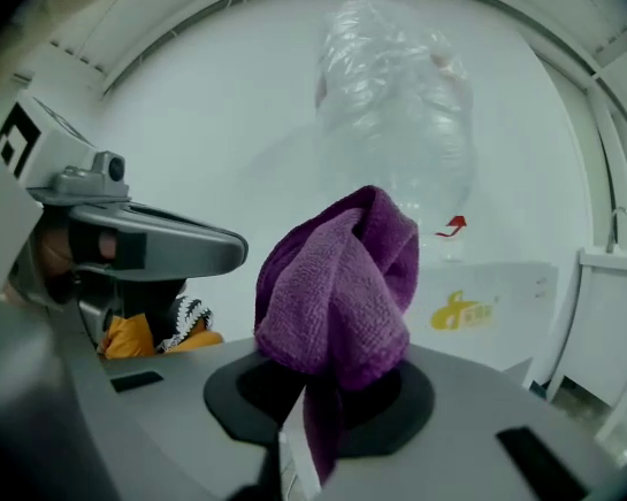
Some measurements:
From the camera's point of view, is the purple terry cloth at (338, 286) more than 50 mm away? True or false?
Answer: True.
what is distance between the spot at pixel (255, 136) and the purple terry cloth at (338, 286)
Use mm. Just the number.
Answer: 644
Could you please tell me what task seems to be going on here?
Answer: Handling a cloth with a gripper
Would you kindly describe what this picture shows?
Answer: A wide-angle view shows a bunched purple cloth in front of the camera, with a grey gripper-like device at the left and a clear plastic-wrapped object against a white background.
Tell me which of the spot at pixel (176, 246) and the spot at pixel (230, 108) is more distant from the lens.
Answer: spot at pixel (230, 108)
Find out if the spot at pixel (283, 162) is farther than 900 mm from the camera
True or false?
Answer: False.
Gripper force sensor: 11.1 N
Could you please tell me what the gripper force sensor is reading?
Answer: 11.1 N
